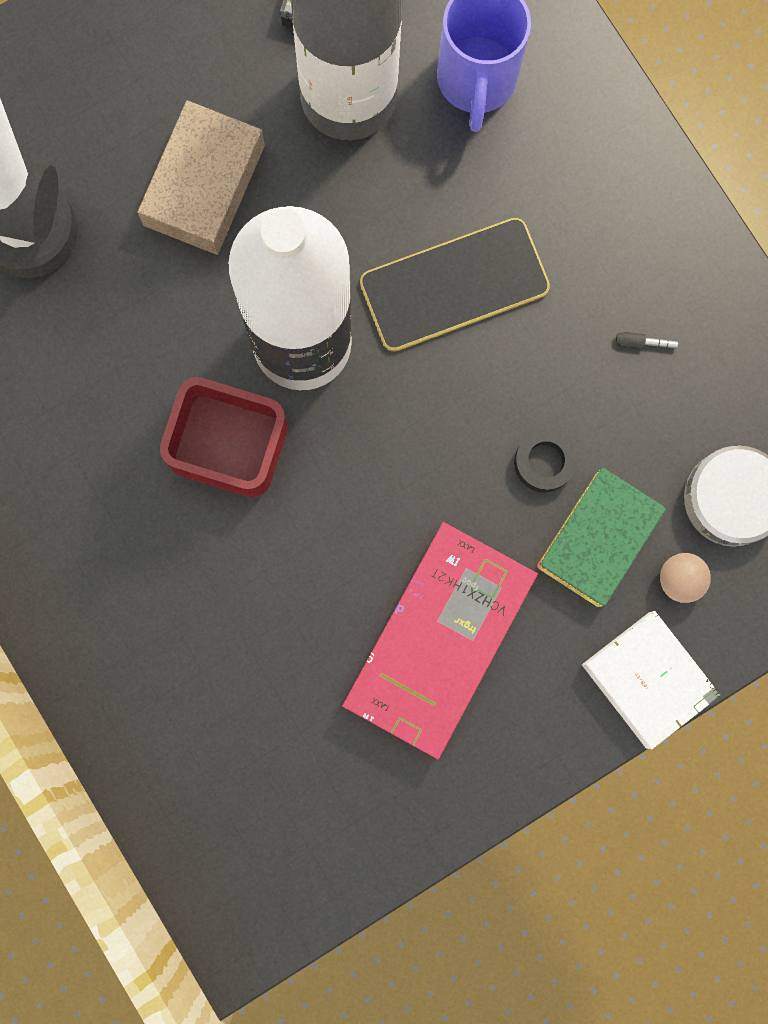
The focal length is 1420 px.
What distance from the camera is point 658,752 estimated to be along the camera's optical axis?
2.109 metres

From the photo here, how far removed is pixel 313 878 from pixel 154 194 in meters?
0.606

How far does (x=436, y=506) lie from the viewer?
125.3cm

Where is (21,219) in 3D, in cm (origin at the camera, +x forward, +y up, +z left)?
(115.8, 23.8, 29.5)

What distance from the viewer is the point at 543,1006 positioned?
2061 millimetres

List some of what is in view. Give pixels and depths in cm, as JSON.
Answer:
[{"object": "plug", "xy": [642, 340], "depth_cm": 126.2}]

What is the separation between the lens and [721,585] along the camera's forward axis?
1249 mm

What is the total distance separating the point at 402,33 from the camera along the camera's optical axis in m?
1.306

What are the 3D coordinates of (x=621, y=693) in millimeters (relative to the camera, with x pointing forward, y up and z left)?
(1209, -154, -201)

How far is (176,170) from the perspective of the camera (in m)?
1.247

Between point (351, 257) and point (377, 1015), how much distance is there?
1.231 meters

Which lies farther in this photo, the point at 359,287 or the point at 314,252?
the point at 359,287

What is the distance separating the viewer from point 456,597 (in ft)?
3.961

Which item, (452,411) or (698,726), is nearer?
(452,411)

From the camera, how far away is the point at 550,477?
123.9cm

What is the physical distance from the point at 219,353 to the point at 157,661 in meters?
0.277

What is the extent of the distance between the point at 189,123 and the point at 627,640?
0.590 meters

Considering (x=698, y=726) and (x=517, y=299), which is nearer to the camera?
(x=517, y=299)
